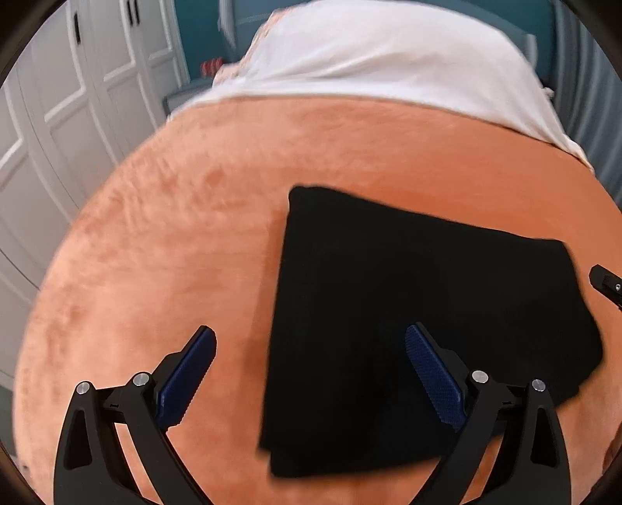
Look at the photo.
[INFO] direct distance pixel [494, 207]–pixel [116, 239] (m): 0.541
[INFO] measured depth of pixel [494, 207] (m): 0.266
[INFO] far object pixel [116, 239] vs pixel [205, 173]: pixel [205, 173]
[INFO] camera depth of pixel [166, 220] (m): 0.270
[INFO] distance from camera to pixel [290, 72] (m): 0.595
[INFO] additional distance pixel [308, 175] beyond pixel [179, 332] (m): 0.124
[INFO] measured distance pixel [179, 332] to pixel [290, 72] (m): 0.787
